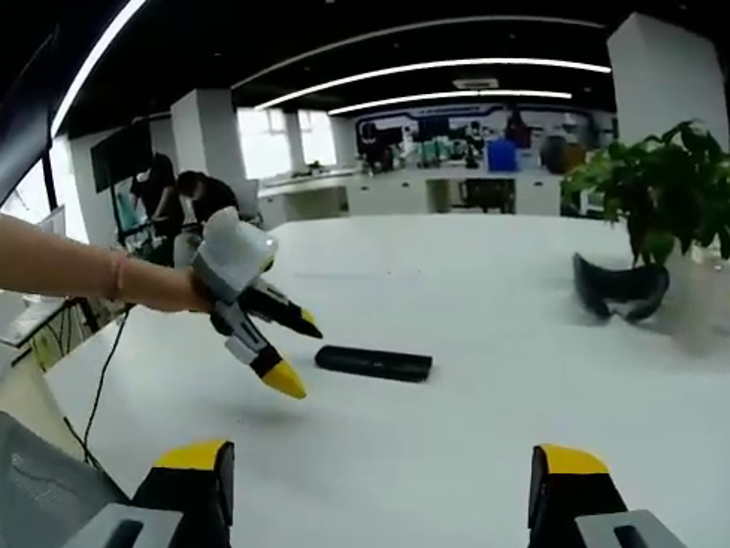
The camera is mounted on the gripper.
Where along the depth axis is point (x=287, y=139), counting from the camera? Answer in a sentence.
Point (x=287, y=139) is at a depth of 418.2 cm.

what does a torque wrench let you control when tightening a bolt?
how much turning force is applied

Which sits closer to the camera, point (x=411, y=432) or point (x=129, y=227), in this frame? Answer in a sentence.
From the camera's viewpoint, the closer of point (x=411, y=432) and point (x=129, y=227) is point (x=411, y=432).

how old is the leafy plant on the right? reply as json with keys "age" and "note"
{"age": null, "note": "can't tell the plant's age from a photo"}

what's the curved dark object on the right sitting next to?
a leafy green plant

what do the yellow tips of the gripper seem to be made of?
they look like they're made of plastic or rubber.

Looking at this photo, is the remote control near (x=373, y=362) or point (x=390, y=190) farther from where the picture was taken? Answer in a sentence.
Between the remote control near (x=373, y=362) and point (x=390, y=190), the more distant from the lens is point (x=390, y=190).

